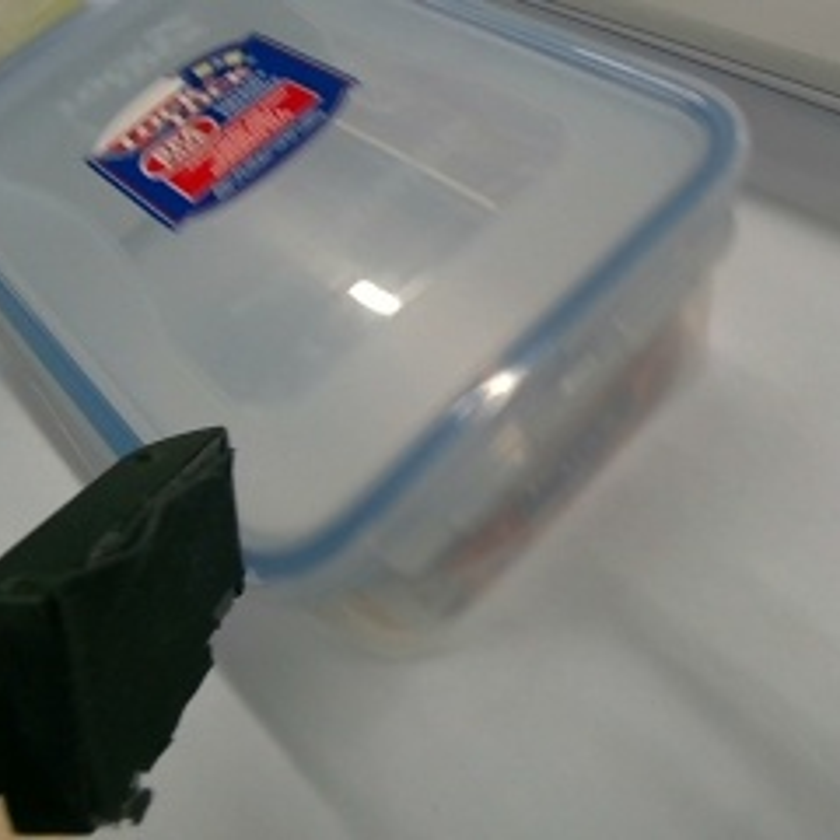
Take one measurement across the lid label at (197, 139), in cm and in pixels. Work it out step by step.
Real size ≈ 4.9 cm
Edge pixels: (128, 195), (300, 57)
Apparent size = sqrt((300 - 128)^2 + (195 - 57)^2) = 221 px
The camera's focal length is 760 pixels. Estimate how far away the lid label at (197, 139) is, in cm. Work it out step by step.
Depth = focal length * real size / apparent size = 760 * 4.9 / 221 = 16.9 cm
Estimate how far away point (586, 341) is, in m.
0.127
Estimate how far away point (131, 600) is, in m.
0.068
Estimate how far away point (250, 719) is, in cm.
17.1
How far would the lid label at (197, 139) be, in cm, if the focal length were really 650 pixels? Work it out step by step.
Depth = focal length * real size / apparent size = 650 * 4.9 / 221 = 14.4 cm
